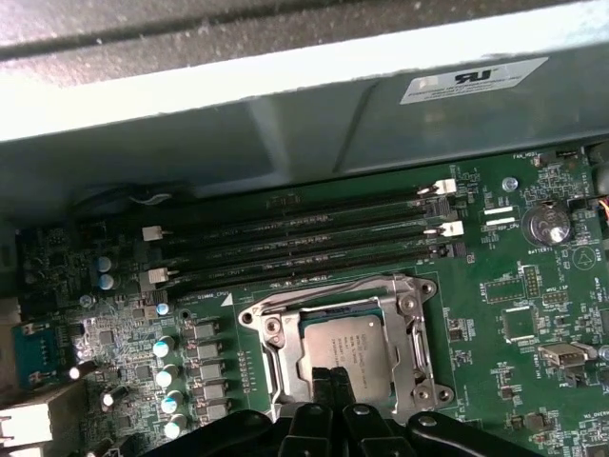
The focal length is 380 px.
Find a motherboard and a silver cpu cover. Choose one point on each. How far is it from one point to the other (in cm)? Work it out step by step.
Motherboard: at (447, 281), depth: about 19.6 cm
Silver cpu cover: at (371, 333), depth: about 18.7 cm
Offset across the image: about 4.8 cm
Depth offset = 19.6 - 18.7 = 0.9 cm
Straight-line distance = sqrt(offset across the image^2 + depth offset^2) = sqrt(4.8^2 + 0.9^2) = 4.9 cm
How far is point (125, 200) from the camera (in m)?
0.177
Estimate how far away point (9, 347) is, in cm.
18.1
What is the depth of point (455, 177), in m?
0.197
